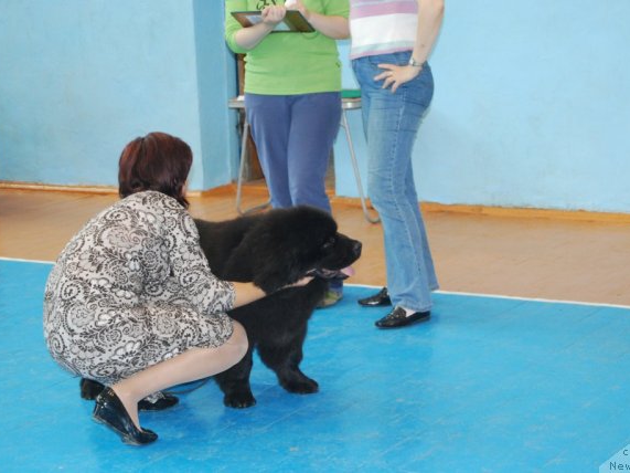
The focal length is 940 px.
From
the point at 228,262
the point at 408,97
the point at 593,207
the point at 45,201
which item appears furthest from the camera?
the point at 45,201

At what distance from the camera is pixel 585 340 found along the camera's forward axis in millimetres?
3631

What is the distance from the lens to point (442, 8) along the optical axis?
3.56m

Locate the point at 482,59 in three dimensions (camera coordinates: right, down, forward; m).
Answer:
(1.09, -1.15, 6.11)

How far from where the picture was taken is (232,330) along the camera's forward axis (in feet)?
9.46

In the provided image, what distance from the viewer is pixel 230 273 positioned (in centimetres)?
293

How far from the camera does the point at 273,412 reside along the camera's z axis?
9.99 feet

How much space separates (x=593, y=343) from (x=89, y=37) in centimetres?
517

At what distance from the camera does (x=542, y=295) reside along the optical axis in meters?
4.31

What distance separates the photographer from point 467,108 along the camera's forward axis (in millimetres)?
6238

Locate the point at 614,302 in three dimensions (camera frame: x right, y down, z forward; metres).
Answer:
(1.32, 0.29, 4.15)

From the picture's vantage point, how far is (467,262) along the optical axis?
4.99 meters

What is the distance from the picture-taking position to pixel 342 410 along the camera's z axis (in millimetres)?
3046

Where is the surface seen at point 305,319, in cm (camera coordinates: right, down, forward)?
(-3, 27, 306)

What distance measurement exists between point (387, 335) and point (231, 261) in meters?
1.07

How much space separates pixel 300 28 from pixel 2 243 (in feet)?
9.06

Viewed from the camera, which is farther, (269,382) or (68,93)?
(68,93)

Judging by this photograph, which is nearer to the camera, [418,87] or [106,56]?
[418,87]

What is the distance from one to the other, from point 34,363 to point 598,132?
3825mm

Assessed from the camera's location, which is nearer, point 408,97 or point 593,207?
point 408,97

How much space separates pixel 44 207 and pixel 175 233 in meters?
4.54

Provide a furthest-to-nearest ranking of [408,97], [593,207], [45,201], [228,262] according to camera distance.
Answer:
1. [45,201]
2. [593,207]
3. [408,97]
4. [228,262]

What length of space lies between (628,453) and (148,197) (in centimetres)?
155
